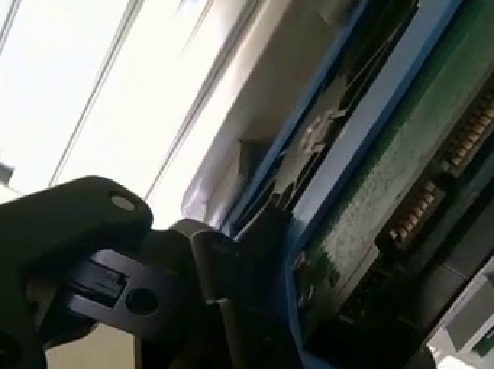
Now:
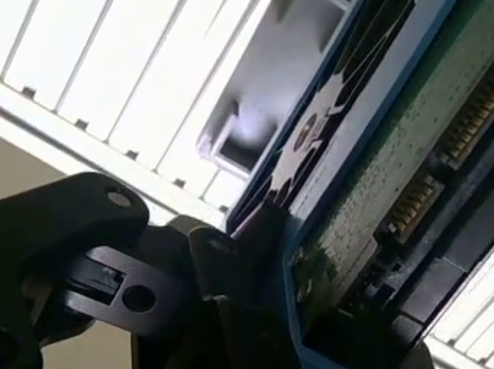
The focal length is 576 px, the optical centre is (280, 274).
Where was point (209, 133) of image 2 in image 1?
[202, 186]
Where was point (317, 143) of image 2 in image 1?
moved
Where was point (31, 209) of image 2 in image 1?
on the gripper
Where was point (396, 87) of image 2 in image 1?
moved
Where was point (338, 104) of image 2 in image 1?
moved
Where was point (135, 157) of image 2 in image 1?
hidden
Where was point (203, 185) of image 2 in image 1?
hidden
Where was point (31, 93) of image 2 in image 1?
out of view
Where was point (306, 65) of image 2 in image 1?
hidden
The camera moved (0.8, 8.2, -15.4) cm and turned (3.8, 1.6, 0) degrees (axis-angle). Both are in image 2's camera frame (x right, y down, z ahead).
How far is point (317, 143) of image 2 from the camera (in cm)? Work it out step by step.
Same point in image 1: it moved, so can't triangulate
Estimated depth ≈ 16.0 cm
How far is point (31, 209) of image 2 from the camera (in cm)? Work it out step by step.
Same point in image 1: it moves with the camera, so can't triangulate
Estimated depth ≈ 9.7 cm
